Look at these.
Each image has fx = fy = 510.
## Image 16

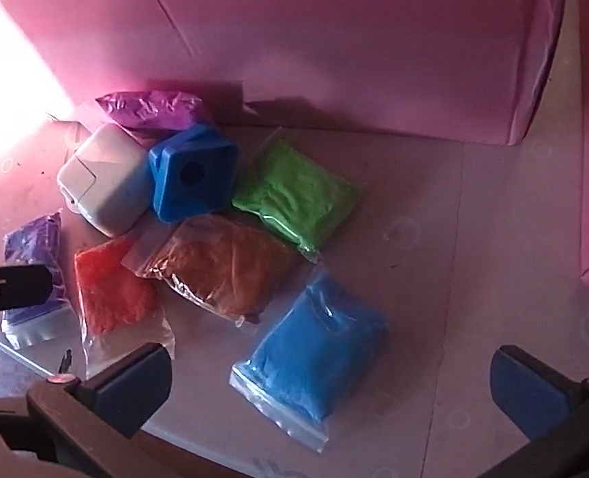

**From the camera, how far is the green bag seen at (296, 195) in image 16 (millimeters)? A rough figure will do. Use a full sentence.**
The green bag seen at (296, 195) in image 16 appears at a camera distance of 221 millimeters.

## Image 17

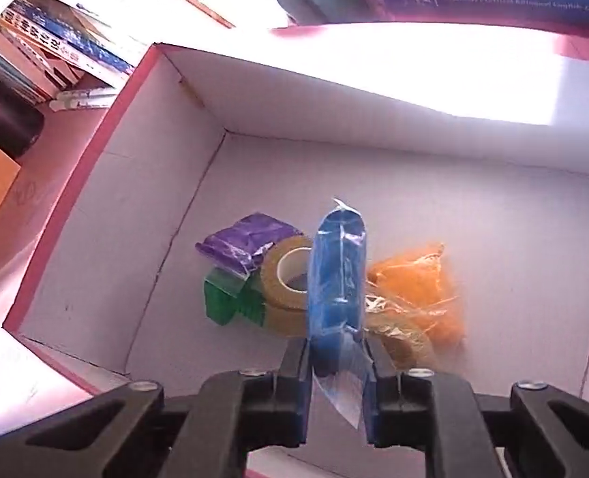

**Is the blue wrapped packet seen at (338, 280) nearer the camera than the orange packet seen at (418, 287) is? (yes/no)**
yes

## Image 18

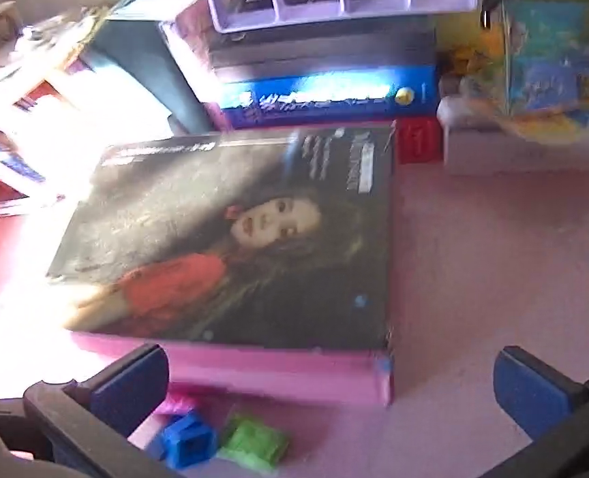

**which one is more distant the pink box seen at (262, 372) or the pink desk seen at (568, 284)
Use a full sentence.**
Between the pink box seen at (262, 372) and the pink desk seen at (568, 284), the object deeper in the scene is the pink desk.

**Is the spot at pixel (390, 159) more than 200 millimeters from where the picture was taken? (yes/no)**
yes

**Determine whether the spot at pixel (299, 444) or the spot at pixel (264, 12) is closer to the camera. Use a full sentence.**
The spot at pixel (299, 444) and the spot at pixel (264, 12) differ in depth, and the closer of them is the spot at pixel (299, 444).

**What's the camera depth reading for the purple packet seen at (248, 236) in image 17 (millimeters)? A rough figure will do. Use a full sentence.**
The z-distance from the camera to the purple packet seen at (248, 236) in image 17 is 298 millimeters.

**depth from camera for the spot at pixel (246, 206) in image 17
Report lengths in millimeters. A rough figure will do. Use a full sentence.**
The spot at pixel (246, 206) in image 17 is at a depth of 349 millimeters.

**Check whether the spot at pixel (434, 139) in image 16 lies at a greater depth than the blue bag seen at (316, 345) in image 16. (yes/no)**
yes

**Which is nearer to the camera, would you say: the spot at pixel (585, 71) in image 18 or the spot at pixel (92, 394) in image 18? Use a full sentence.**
Between the spot at pixel (585, 71) in image 18 and the spot at pixel (92, 394) in image 18, the one closer to the camera is the spot at pixel (92, 394) in image 18.

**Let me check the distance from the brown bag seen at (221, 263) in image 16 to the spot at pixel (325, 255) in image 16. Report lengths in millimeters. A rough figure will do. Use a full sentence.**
Going straight from the brown bag seen at (221, 263) in image 16 to the spot at pixel (325, 255) in image 16 covers 46 millimeters.

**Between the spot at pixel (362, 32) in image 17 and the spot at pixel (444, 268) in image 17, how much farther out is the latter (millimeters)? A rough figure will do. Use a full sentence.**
From the camera, the spot at pixel (444, 268) in image 17 is more distant than the spot at pixel (362, 32) in image 17 by 36 millimeters.

